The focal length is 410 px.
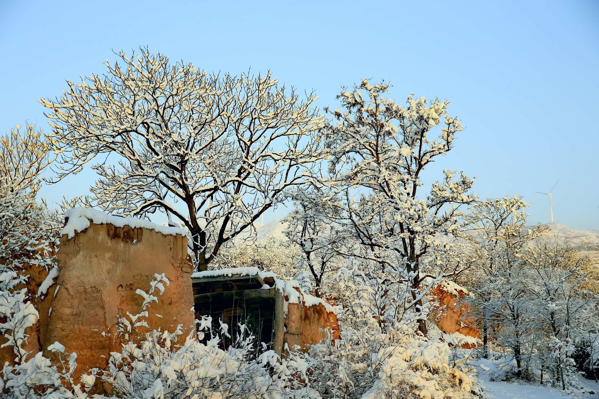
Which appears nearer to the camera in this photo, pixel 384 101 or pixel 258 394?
pixel 258 394

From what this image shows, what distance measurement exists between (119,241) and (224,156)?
10.9 metres

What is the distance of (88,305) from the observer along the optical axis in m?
5.62

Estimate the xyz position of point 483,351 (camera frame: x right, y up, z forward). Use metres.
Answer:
(9.54, -7.87, 21.44)

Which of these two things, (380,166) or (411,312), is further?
(380,166)

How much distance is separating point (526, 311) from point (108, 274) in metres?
15.3

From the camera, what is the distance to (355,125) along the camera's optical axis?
1479 cm

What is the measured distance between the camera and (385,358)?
683cm

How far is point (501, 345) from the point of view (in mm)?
16797

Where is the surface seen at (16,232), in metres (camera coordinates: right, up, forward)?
(-7.61, -0.89, 11.12)

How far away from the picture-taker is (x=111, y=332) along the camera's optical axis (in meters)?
5.65

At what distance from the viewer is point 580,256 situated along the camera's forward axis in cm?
2897

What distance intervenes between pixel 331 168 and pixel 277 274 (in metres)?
16.3

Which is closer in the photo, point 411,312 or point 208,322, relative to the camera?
point 208,322

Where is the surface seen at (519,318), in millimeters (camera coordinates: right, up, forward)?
(8368, -4517, 15758)

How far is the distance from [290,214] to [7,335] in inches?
666

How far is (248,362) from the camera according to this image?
597cm

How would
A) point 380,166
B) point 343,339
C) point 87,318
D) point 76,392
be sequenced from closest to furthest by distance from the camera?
point 76,392
point 87,318
point 343,339
point 380,166

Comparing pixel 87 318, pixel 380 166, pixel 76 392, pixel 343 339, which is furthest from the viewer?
pixel 380 166

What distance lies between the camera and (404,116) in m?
14.9

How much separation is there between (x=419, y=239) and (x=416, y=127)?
13.1 ft

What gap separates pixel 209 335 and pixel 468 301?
1255 cm

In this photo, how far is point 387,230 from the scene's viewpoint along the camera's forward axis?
1677 centimetres
